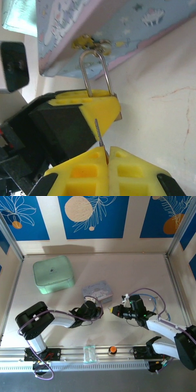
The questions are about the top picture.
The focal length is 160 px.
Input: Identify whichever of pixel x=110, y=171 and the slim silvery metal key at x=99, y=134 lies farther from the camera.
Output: The slim silvery metal key at x=99, y=134.
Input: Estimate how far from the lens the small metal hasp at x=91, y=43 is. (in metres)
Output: 0.14 m.
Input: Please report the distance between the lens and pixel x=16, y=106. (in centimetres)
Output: 16 cm.
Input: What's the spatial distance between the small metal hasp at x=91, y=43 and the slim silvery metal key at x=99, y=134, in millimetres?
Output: 78 mm.
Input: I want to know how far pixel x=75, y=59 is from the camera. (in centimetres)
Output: 17 cm.
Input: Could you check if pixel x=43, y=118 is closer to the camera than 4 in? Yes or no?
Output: No.
